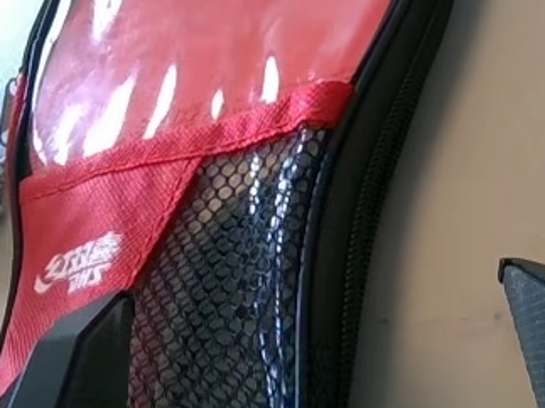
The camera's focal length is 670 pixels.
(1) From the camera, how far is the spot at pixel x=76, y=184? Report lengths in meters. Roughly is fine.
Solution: 0.22 m
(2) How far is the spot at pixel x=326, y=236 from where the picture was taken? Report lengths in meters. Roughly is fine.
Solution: 0.16 m
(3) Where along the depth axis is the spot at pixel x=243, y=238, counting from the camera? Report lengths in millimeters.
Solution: 169 mm
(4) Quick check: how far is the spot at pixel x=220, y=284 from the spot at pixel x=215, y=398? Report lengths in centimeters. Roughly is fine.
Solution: 3 cm
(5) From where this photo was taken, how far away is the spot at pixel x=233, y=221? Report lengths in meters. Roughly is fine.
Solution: 0.17 m
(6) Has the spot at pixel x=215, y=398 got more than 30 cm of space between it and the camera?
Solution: no
